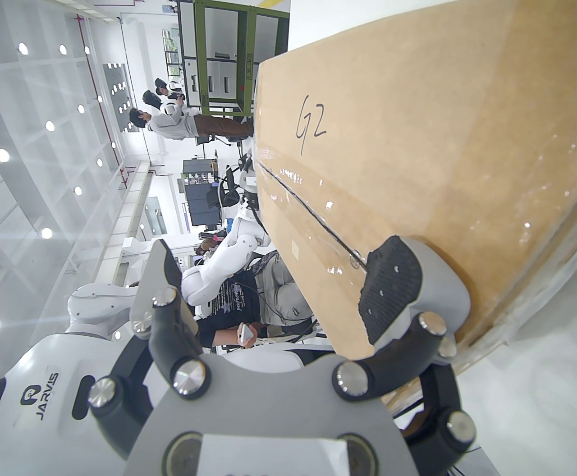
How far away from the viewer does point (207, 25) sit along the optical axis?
138.5 cm

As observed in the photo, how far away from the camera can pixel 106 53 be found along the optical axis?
486.2cm

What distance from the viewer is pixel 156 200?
590.3 cm

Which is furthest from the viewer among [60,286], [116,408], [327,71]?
[60,286]

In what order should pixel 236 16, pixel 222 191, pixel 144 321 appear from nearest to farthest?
pixel 144 321, pixel 236 16, pixel 222 191

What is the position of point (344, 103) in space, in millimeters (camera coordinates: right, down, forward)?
(36, -76, 124)

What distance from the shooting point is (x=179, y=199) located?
6.02m

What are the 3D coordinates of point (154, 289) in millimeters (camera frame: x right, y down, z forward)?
(-51, 23, 85)

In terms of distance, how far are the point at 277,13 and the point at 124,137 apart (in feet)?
20.41

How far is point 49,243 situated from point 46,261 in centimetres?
34.3

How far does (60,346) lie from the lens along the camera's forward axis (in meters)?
0.37

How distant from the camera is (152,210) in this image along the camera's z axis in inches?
232.71

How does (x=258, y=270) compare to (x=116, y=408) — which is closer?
(x=116, y=408)

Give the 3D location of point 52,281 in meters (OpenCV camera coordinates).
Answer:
(-4.272, 0.938, 3.702)

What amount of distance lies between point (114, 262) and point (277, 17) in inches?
226.15

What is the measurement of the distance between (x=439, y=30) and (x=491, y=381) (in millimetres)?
325

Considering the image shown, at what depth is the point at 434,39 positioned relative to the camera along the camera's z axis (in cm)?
7.1

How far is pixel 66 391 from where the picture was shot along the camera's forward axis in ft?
1.03

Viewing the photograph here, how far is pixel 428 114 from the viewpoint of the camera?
3.08 inches

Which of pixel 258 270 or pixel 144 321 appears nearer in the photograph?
pixel 144 321

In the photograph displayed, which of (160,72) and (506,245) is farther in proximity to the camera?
(160,72)

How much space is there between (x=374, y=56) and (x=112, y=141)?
302.88 inches

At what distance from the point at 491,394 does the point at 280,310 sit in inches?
35.07
